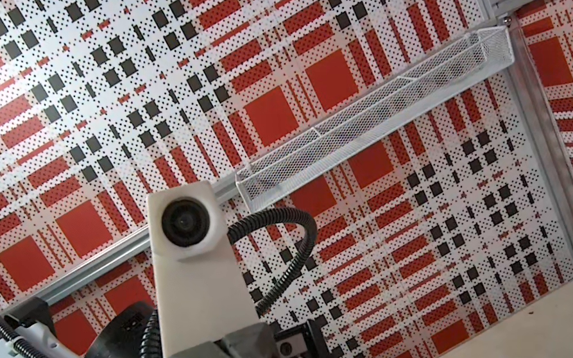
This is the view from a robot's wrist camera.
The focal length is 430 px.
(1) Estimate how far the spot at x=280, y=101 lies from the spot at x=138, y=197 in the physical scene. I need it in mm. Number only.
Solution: 283
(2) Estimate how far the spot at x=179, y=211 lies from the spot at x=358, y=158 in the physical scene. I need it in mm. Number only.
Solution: 580
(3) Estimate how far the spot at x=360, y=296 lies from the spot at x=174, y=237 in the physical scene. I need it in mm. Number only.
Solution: 637
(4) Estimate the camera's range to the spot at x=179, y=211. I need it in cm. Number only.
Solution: 20.6
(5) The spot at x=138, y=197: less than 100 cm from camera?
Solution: yes
